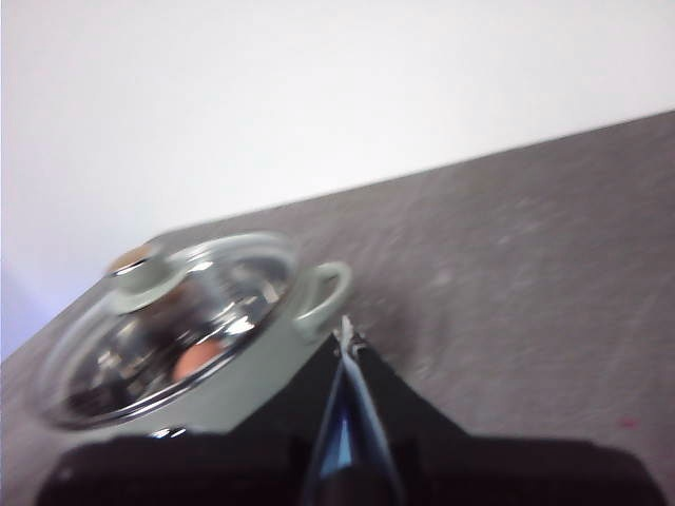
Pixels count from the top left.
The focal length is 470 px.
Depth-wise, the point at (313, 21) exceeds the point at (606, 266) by 305 mm.
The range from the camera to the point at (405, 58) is 740 mm.
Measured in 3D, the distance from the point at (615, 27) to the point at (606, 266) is 372 mm.
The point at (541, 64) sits 681 mm from the camera.
